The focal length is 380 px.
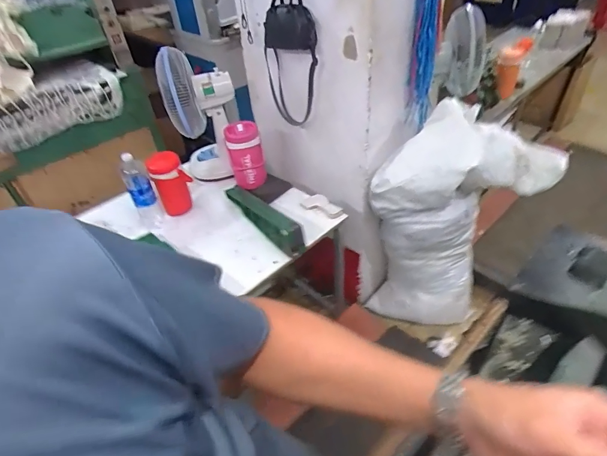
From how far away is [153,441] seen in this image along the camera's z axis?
20.4 cm

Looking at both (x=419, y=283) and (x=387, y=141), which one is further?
(x=419, y=283)

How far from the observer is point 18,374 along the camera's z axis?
0.533 ft

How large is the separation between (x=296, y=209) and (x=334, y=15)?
676mm

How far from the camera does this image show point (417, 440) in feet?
1.922

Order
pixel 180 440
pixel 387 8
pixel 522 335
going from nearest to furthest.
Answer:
pixel 180 440 < pixel 522 335 < pixel 387 8

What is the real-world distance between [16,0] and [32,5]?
4.27 inches

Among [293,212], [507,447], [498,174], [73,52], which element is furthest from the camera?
[73,52]

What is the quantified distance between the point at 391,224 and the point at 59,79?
189.7 cm

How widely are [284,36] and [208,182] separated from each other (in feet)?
2.259

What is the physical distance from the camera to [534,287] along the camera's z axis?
82.2 cm

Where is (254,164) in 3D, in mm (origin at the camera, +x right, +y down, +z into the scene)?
(-193, -250, 1520)

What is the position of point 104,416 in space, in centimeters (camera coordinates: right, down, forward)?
(-9.5, 9.0, 18.5)

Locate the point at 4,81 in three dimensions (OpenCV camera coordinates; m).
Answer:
(-1.492, -0.729, 1.917)

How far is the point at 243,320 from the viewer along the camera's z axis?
336 mm

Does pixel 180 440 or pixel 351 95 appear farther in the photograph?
pixel 351 95

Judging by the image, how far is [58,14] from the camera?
210.8cm

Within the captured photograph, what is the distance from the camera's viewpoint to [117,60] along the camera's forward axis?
7.390 feet

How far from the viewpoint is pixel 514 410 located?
0.287 metres

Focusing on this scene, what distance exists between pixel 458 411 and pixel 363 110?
1190 millimetres

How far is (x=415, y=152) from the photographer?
1.295m

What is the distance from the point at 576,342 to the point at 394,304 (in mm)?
1330

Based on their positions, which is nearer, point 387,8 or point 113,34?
point 387,8
